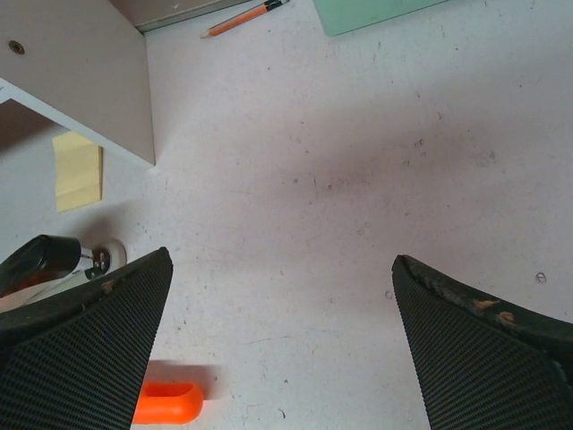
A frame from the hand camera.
Q1. Does the surface at [235, 150] sit beyond the 40 cm mark from the camera? Answer yes or no.
A1. no

Q2. Say which is more distant from the camera: the surface at [497, 359] or the surface at [396, 112]. Answer in a sentence.
A2. Between the surface at [396, 112] and the surface at [497, 359], the one that lies farther from the camera is the surface at [396, 112].

Q3. So how far away from us is the surface at [557, 54] in this picture? Answer in a sentence.
A3. In camera coordinates, the surface at [557, 54] has a depth of 20.7 cm.

Q4. How far off is the surface at [29, 58] from whoever took this picture? Answer in a sentence.
A4. The surface at [29, 58] is at a depth of 21.0 cm.

Q5. please estimate depth for the surface at [305, 119]
Answer in a sentence.
A5. Measured from the camera, the surface at [305, 119] is 25.9 cm away.

